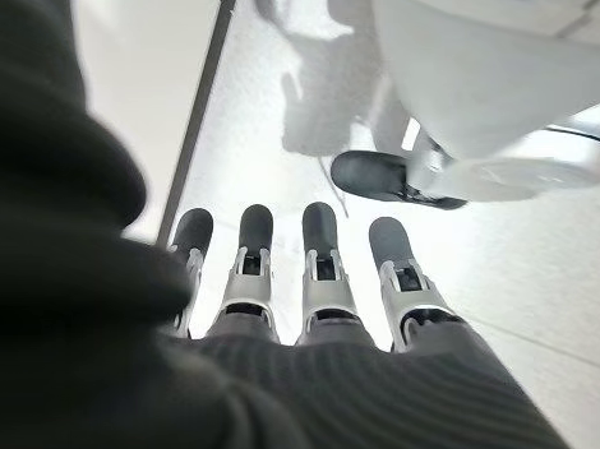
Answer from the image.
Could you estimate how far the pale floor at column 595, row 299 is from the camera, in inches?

18.6 inches

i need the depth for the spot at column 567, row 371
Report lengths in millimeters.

486 millimeters

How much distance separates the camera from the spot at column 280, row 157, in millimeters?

529 millimeters

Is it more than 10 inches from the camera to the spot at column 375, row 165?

Yep

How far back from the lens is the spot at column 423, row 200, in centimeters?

48.7 centimeters

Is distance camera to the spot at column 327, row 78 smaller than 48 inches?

Yep

